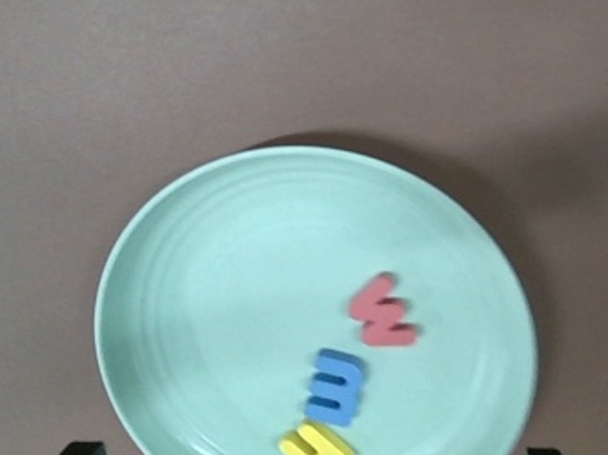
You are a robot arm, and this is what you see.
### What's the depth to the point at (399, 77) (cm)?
Approx. 29.4 cm

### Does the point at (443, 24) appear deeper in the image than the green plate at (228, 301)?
Nope

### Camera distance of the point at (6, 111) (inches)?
Approx. 13.1 in

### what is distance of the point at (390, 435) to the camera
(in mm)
Approx. 348 mm

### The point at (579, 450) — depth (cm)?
Approx. 33.8 cm

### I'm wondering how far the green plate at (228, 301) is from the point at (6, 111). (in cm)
Approx. 13.4 cm

